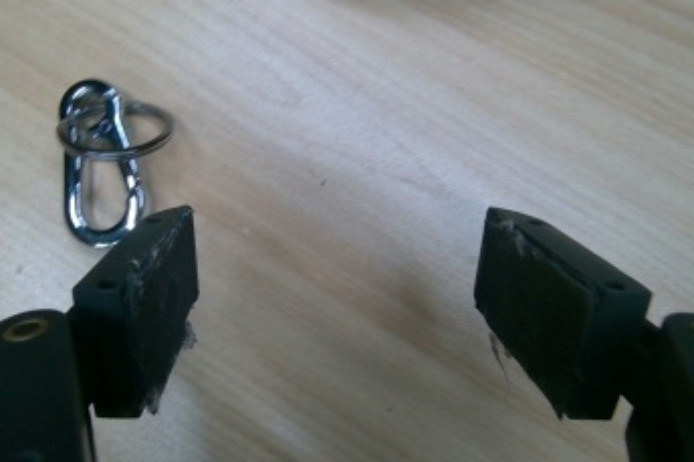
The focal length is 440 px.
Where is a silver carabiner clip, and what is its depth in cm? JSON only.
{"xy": [93, 105], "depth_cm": 12.6}
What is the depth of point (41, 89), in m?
0.13
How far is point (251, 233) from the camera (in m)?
0.12
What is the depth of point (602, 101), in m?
0.13
